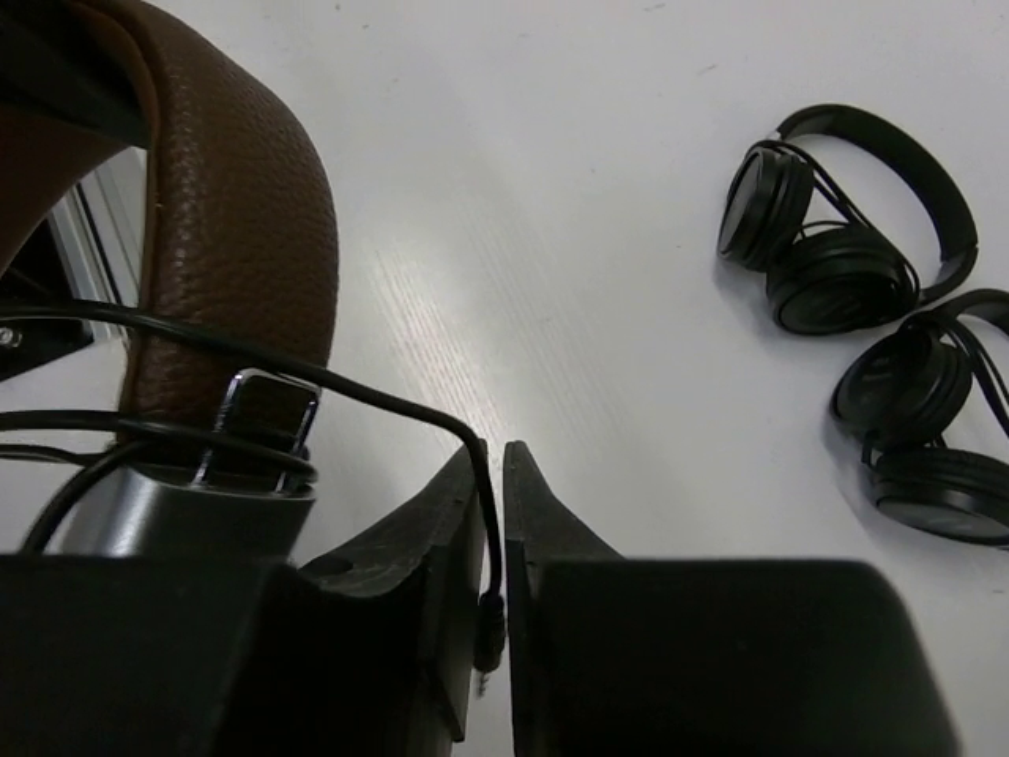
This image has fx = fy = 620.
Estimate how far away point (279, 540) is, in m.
0.095
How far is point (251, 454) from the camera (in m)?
0.086
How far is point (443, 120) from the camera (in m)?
0.410
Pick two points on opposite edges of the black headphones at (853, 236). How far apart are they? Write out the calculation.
Actual size ≈ 12.9 cm
Endpoints: (770, 139), (914, 308)
Size in the image = √((914 - 770)² + (308 - 139)²) = 222 px
